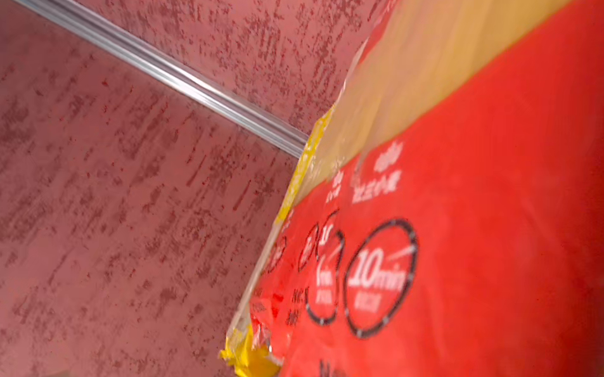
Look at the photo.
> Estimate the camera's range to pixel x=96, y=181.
73.4 centimeters
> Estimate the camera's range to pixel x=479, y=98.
7.9 centimeters
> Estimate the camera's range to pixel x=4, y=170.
71.0 centimeters
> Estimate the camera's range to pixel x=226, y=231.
75.5 centimeters
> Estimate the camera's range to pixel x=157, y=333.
68.0 centimeters
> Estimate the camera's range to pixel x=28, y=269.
67.2 centimeters
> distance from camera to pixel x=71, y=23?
79.7 centimeters
